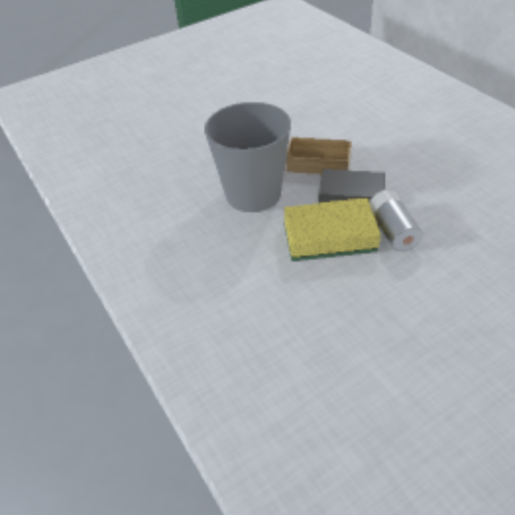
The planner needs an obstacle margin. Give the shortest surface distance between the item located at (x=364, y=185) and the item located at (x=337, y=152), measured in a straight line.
approx. 8 mm

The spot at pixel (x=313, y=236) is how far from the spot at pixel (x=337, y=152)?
approx. 175 mm

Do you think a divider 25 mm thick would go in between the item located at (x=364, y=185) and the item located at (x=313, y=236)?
nope

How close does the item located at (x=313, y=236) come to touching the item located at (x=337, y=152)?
approx. 70 mm

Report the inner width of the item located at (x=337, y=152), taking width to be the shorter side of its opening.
approx. 39 mm

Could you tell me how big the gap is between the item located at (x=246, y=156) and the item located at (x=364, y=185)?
approx. 42 mm

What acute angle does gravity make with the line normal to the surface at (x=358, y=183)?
approx. 0 deg

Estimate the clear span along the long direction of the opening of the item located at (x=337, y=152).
approx. 71 mm

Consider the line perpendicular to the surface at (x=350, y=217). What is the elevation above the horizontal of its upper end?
approx. 90 deg

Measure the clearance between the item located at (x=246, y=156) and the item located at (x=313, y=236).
approx. 28 mm

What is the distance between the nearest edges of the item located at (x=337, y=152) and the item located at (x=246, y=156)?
approx. 21 mm

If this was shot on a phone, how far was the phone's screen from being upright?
approx. 46 deg

